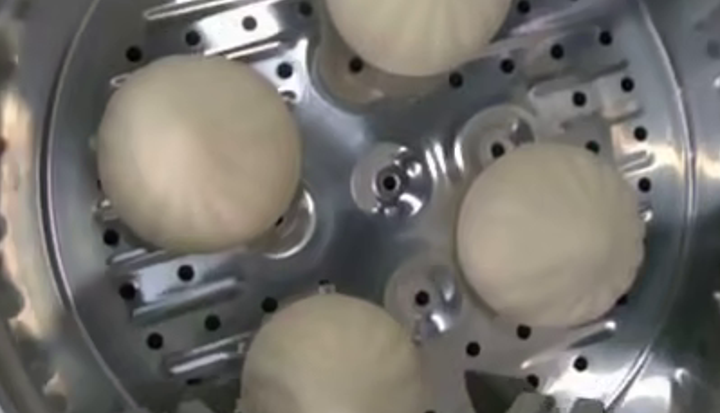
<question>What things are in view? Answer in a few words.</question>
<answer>Pale round buns, metal steamer tray, gripper tips</answer>
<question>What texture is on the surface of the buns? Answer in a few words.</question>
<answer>Faint pleats or folds</answer>
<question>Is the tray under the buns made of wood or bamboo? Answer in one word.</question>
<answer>Neither; metal</answer>
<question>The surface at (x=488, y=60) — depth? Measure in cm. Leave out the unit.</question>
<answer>26.4</answer>
